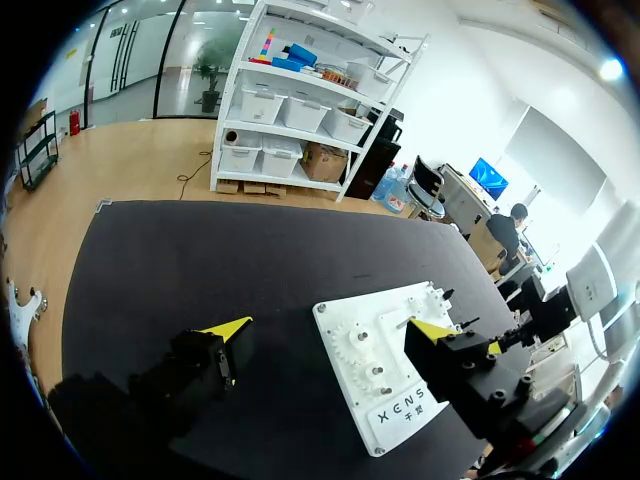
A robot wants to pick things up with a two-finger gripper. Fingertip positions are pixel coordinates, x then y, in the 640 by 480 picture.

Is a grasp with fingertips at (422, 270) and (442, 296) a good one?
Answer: No

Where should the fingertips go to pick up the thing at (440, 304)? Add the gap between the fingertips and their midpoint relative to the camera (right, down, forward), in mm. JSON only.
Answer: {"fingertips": [[431, 283], [451, 310]], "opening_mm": 77, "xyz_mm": [243, 114, 400]}

